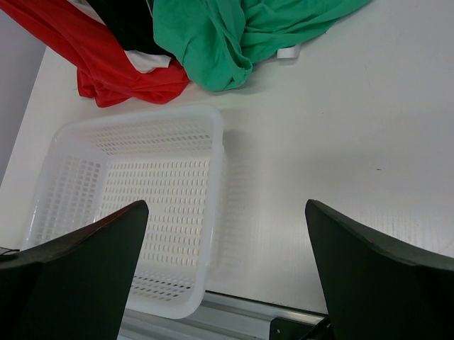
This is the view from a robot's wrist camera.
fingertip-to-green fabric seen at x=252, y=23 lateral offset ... 4.0 centimeters right
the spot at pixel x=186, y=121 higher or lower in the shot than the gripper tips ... higher
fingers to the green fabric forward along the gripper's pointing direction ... 37.7 centimeters
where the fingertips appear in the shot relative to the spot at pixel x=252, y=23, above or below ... below
